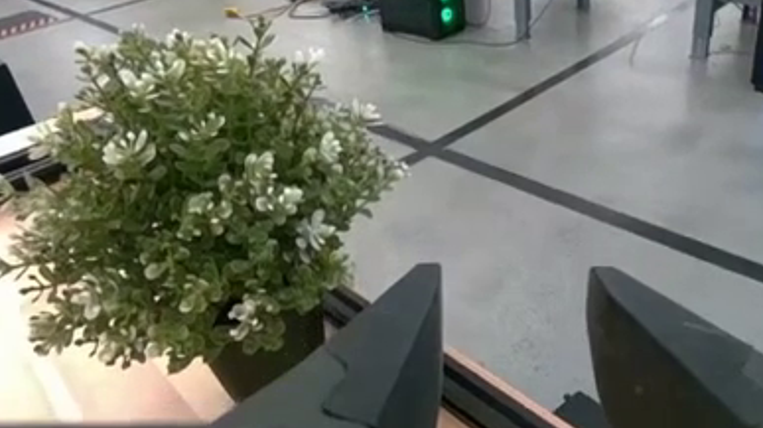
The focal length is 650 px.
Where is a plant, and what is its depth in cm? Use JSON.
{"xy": [178, 247], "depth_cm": 27.5}
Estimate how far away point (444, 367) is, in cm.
37.3
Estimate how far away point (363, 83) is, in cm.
307.2
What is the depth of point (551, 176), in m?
2.202
